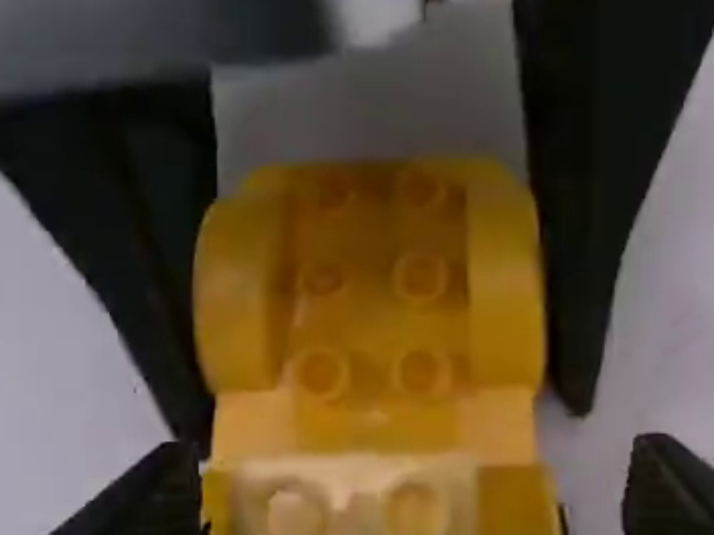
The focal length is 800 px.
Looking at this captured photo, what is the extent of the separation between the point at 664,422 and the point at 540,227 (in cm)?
4.8

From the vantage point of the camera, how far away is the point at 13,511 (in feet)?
0.519

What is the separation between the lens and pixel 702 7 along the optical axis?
0.311ft

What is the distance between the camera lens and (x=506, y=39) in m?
0.181

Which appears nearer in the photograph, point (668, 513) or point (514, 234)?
point (668, 513)

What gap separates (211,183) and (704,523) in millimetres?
100

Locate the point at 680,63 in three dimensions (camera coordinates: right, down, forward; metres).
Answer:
(0.042, -0.026, 0.099)

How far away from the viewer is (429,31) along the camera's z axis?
0.185 metres

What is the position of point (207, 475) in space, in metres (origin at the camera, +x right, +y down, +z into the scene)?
(-0.020, 0.028, 0.111)

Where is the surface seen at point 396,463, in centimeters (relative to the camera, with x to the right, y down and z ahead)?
(0.5, 2.6, 10.8)

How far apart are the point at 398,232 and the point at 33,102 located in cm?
6.0

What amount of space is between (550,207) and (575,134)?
0.053ft

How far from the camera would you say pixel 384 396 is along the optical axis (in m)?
0.125

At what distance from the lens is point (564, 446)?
0.147 meters

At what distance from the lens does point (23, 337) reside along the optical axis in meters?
0.171

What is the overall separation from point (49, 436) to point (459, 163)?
0.096 meters

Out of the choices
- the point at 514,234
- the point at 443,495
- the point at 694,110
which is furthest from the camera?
the point at 694,110

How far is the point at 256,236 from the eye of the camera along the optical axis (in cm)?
13.0

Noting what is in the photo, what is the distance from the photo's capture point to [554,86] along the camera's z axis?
0.371 ft

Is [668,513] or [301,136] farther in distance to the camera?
[301,136]

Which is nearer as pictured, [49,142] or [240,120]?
[49,142]

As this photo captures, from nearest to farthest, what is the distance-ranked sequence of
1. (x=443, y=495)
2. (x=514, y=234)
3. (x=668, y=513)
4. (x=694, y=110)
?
(x=668, y=513), (x=443, y=495), (x=514, y=234), (x=694, y=110)

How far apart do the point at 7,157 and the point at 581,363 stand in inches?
3.61
